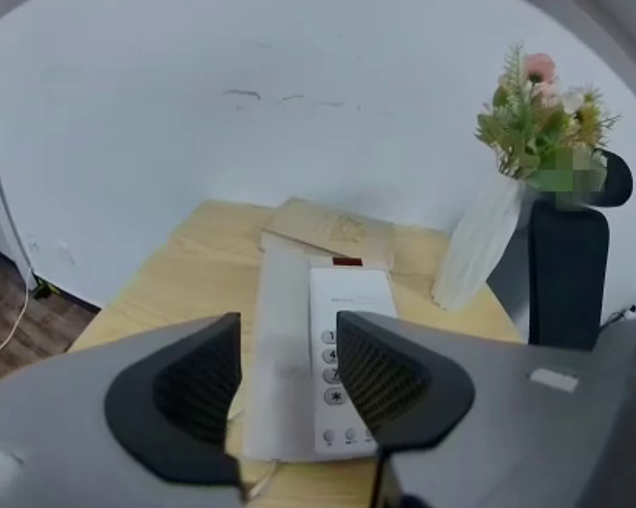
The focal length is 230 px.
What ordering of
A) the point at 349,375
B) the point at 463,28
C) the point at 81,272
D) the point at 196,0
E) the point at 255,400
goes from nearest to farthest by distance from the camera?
the point at 349,375, the point at 255,400, the point at 196,0, the point at 463,28, the point at 81,272

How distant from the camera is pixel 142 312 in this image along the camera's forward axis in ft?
0.867

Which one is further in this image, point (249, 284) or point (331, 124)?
point (331, 124)

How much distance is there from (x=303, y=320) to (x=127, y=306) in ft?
0.788

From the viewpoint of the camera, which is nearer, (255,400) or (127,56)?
(255,400)

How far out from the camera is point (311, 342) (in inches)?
9.41

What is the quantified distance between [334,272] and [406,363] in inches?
8.47

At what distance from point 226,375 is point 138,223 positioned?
698 mm

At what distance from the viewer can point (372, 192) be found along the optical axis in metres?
0.517

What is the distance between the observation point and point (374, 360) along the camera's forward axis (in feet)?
0.324

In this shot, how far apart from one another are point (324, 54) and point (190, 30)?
0.295 m

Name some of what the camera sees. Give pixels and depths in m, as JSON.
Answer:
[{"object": "handset", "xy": [278, 342], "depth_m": 0.234}]

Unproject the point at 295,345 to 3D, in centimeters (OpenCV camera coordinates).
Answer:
(-2.1, 9.2, 23.5)

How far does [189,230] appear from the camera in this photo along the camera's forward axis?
41.9 centimetres

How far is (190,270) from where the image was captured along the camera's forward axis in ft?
1.126

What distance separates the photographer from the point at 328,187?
1.674 feet

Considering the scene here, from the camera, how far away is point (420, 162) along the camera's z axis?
0.475 m

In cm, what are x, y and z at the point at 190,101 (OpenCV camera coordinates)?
(-27.7, -32.6, 38.8)
